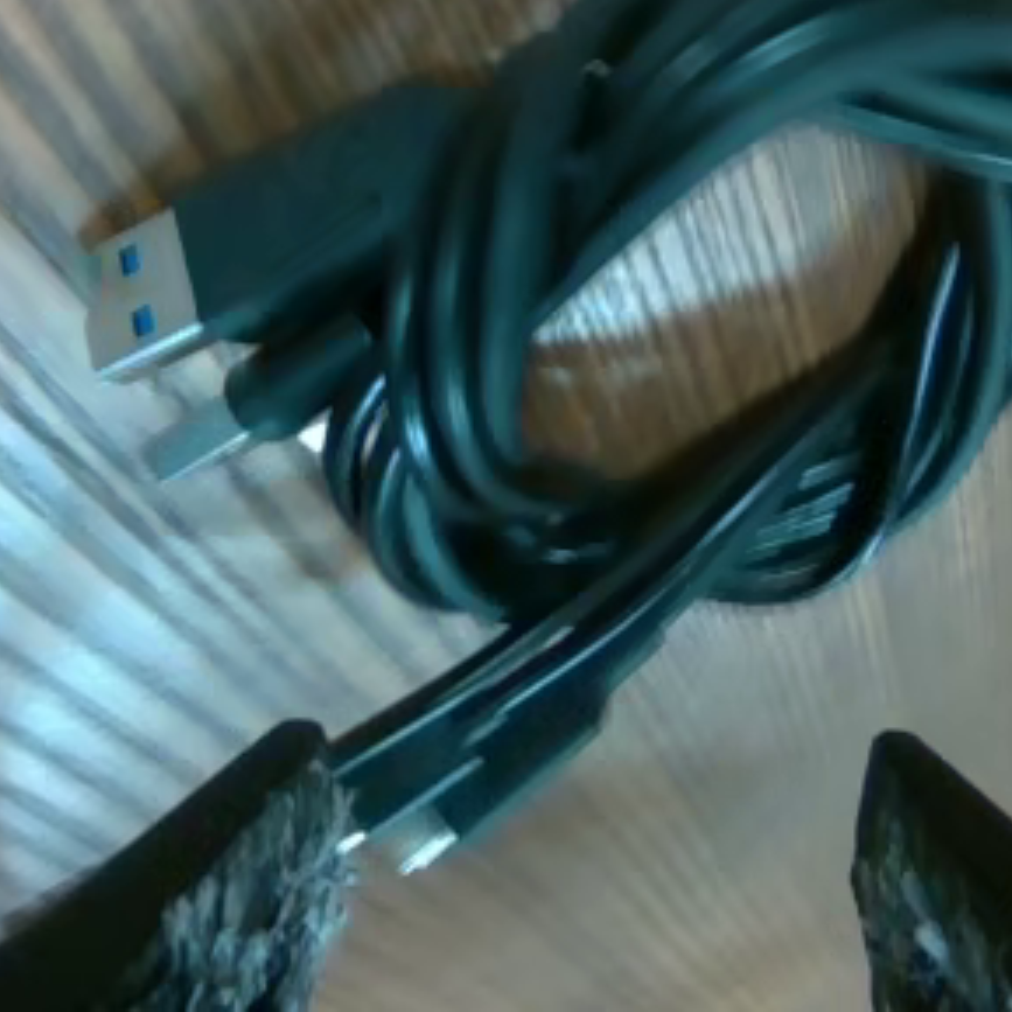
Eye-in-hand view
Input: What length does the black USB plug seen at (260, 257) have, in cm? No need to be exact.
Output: 3
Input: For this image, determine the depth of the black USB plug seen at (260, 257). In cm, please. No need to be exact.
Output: 10
